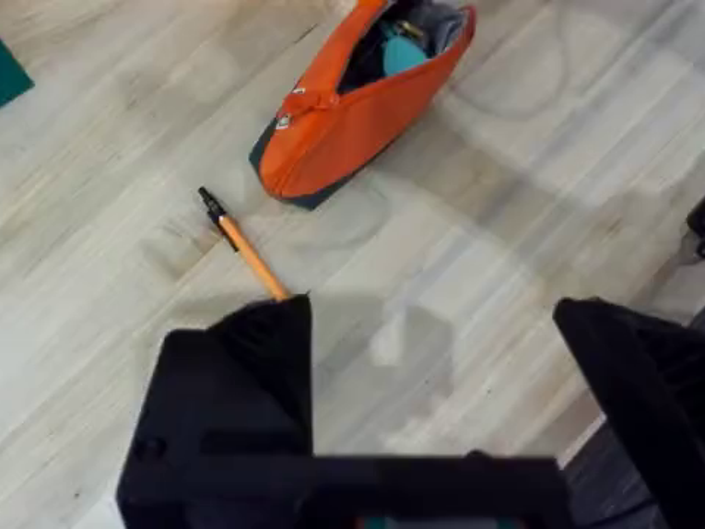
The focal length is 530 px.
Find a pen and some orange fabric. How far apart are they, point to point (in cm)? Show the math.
Pen: at (218, 213), depth: about 46.9 cm
Orange fabric: at (344, 125), depth: about 41.4 cm
Gap in the image plane: about 12.4 cm
Depth gap = 46.9 - 41.4 = 5.5 cm
Total distance = sqrt(gap in the image plane^2 + depth gap^2) = sqrt(12.4^2 + 5.5^2) = 13.6 cm
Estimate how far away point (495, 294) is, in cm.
49.0
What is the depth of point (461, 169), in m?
0.502
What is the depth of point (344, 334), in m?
0.474
